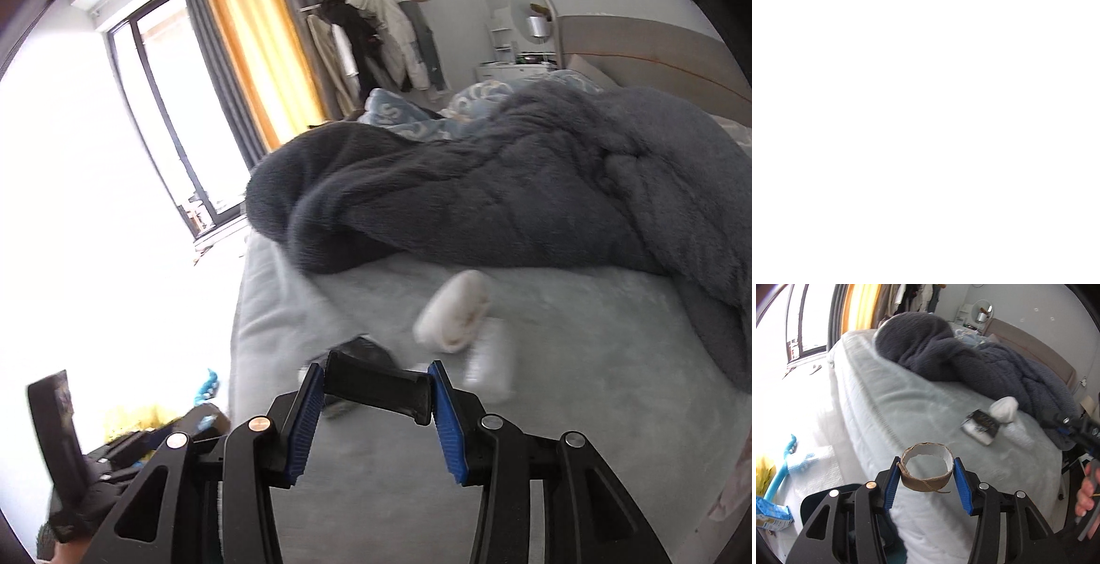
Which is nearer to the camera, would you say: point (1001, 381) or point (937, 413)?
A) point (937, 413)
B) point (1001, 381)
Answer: A
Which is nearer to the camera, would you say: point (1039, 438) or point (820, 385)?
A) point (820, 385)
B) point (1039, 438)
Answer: B
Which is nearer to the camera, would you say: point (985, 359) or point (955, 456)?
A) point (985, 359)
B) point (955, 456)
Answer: B
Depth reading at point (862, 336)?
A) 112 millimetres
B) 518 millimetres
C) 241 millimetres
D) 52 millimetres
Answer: B
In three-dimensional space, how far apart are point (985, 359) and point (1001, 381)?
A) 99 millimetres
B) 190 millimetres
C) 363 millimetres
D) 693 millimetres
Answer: A
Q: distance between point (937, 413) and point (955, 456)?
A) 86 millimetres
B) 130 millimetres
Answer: A
